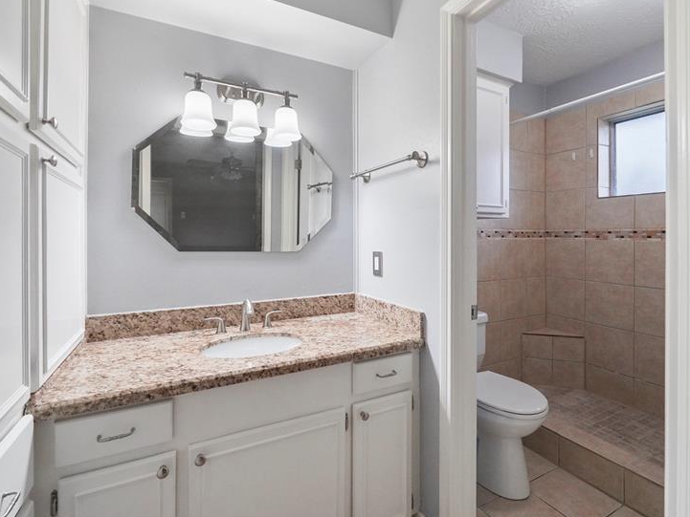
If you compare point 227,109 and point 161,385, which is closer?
point 161,385

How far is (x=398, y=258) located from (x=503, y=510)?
127cm

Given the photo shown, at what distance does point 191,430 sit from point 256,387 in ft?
0.70

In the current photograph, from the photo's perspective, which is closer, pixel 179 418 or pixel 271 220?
pixel 179 418

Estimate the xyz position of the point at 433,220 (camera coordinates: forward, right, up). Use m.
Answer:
(1.42, 0.35, 0.16)

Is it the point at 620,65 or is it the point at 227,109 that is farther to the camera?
the point at 620,65

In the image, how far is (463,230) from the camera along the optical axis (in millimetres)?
1337

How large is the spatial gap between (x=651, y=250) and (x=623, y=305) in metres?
0.41

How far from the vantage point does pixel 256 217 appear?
1.74 meters

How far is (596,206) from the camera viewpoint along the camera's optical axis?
2.52 metres

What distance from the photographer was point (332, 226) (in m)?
1.92

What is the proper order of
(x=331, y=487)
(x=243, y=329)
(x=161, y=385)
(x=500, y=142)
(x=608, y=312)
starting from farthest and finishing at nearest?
(x=608, y=312) → (x=500, y=142) → (x=243, y=329) → (x=331, y=487) → (x=161, y=385)

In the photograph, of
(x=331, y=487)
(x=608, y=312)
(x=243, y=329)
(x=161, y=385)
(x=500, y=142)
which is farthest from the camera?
(x=608, y=312)

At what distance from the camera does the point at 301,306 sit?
184 cm

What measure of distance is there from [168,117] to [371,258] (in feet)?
3.75

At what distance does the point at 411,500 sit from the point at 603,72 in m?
2.91

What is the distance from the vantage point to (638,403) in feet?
7.75

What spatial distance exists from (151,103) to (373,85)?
104 cm

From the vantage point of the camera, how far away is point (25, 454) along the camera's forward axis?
0.86 m

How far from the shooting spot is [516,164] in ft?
8.74

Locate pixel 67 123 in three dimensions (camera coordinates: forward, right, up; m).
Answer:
(1.12, -0.87, 0.43)

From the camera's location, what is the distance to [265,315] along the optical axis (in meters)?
1.70

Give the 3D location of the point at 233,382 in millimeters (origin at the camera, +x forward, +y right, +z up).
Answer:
(1115, -340, -374)
